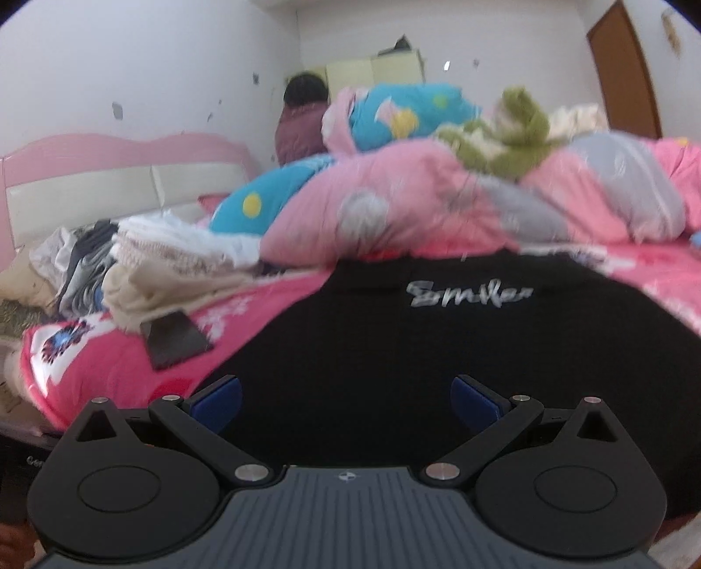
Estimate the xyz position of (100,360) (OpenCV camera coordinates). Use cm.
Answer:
(-32.4, 8.0, 33.2)

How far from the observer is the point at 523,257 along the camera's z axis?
0.517 meters

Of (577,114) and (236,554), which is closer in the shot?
(236,554)

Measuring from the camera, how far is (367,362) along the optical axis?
10.69 inches

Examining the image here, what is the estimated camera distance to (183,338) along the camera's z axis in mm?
362

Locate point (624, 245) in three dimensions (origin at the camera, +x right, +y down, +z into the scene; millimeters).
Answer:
(600, -119, 518)

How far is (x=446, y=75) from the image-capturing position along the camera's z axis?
2159 mm

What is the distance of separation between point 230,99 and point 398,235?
164.7cm

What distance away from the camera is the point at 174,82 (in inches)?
46.08

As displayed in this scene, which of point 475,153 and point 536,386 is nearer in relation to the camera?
point 536,386

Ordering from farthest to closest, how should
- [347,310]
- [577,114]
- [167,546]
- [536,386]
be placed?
[577,114] > [347,310] > [536,386] > [167,546]

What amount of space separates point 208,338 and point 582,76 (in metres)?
3.198

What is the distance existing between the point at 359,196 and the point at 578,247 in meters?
0.461

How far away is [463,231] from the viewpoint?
2.101ft

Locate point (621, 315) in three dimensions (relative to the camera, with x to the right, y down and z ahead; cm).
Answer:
(27.5, 1.5, 24.4)

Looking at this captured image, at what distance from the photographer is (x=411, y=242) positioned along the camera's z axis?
2.077ft

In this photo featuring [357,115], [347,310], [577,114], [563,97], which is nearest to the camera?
[347,310]

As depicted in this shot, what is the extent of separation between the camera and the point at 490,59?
197.6 cm

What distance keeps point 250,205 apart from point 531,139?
63.9 cm

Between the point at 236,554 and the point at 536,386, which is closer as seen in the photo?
the point at 236,554

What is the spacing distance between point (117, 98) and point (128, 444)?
148.4 centimetres

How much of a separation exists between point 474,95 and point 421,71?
1.831 ft

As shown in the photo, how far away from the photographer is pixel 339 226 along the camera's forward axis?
59.4 cm
